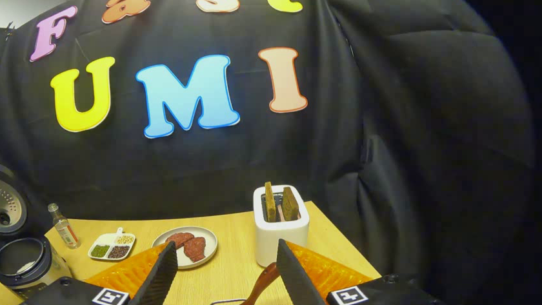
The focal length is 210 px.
### Could you estimate how far the point at 96,93 is from the camera?
A) 14.2 in B) 9.7 in C) 20.9 in D) 30.7 in
C

### What's the distance to the wooden table at 224,274 from the camera position?
A) 26.9 in B) 16.3 in
B

### So how far is the small bottle at 63,226 from the white chopstick holder at 281,222?
A) 27.4 in B) 15.0 in C) 90.9 in D) 49.9 in
A

### What's the camera's distance to the white chopstick holder at 281,222?
A) 16.4 in B) 10.6 in
A

### How far is the small bottle at 63,226 from me, looking through this camera?
A) 14.6 in B) 61.4 in C) 126.1 in D) 29.9 in
A

### I'd like the distance from the camera to the point at 228,169.
A) 43.5 in B) 20.9 in C) 30.2 in D) 14.5 in
C

### What's the depth to the point at 359,170?
A) 35.1 in B) 22.2 in
A

